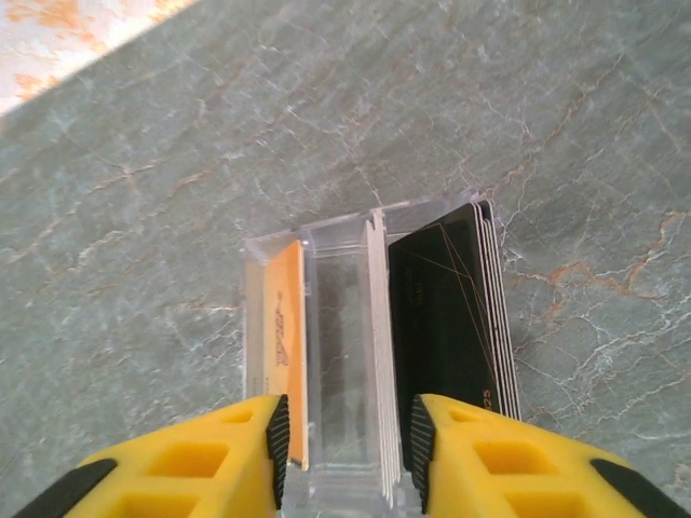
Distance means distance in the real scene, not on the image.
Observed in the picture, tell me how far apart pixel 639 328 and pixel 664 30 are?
13.5 cm

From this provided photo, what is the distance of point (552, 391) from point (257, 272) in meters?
0.153

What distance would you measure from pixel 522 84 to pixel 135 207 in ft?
0.780

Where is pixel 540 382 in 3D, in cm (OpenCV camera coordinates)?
(7.9, 5.3, 17.4)

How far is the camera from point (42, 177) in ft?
1.010

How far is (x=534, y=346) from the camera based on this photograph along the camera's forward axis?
7.01 inches

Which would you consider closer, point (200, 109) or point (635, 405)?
point (635, 405)

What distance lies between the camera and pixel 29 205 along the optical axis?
12.03 inches

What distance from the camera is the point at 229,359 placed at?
0.735 feet

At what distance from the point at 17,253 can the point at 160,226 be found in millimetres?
127

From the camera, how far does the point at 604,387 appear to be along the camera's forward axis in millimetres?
167

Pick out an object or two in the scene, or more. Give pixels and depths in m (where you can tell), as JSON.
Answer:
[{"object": "orange card", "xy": [285, 335], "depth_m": 0.171}, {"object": "clear box", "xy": [335, 324]}]

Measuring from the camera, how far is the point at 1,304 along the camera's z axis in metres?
0.292

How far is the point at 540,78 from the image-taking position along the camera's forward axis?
7.97 inches

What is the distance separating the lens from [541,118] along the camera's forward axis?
19.8cm

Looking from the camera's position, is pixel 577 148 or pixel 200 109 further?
pixel 200 109

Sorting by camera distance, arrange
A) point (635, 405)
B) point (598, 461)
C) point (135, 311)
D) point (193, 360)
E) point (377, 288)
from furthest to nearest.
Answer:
point (135, 311) → point (193, 360) → point (635, 405) → point (377, 288) → point (598, 461)

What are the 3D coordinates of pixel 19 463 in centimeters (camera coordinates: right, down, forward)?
(-20.1, 12.7, 25.6)
